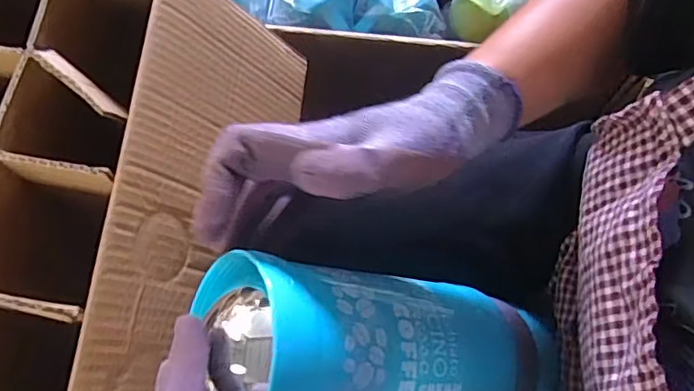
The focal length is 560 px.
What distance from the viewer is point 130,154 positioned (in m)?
0.420

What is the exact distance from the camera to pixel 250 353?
30.9 centimetres

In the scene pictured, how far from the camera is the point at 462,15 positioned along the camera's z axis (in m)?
0.674

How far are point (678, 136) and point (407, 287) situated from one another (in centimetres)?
17.6

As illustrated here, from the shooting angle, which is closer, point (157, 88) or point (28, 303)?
point (28, 303)

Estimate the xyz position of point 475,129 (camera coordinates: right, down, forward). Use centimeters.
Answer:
(7.1, -3.7, 30.4)

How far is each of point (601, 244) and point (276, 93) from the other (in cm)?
38.7

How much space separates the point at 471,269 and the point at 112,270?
25.1 cm

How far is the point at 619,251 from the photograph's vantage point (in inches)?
10.21

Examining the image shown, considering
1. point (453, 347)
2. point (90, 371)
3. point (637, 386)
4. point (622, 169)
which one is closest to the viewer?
point (637, 386)

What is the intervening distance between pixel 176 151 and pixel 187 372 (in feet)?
0.730

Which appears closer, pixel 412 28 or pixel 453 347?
pixel 453 347

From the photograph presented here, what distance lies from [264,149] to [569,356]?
10.14 inches

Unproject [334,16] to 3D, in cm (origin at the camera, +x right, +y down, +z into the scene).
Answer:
(-1.5, -22.5, 68.9)

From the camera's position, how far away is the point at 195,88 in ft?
1.574

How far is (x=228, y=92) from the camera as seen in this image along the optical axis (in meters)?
0.517

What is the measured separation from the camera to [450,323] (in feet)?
1.123

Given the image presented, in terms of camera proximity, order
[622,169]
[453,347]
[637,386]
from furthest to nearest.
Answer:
[453,347] > [622,169] > [637,386]

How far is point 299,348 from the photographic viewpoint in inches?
10.93

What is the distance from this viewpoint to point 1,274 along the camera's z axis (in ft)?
1.380

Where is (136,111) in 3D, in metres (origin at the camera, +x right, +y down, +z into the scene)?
(-0.158, -0.065, 0.429)

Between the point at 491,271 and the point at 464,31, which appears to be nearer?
the point at 491,271

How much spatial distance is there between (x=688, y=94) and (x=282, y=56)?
431 mm
